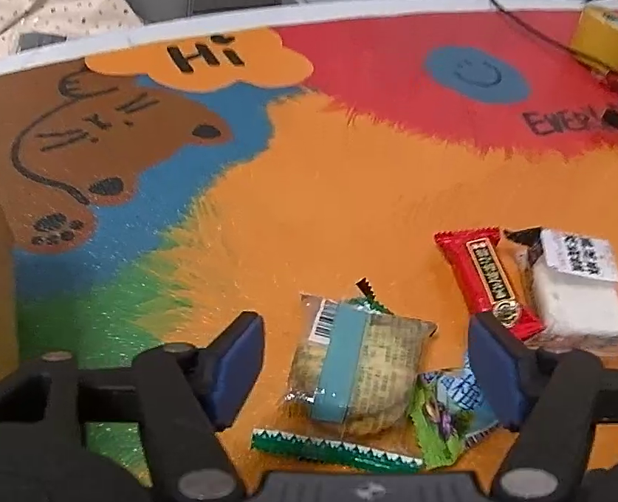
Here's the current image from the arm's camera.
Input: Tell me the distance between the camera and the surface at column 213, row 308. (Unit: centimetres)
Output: 25.0
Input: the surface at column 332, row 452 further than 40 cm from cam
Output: no
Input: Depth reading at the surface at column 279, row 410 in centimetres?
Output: 22.2
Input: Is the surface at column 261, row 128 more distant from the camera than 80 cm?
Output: no
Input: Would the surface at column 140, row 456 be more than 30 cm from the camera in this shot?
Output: no
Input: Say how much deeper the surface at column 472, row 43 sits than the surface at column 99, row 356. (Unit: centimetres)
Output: 24.3
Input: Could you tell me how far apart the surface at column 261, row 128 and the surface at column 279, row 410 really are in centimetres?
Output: 18.7
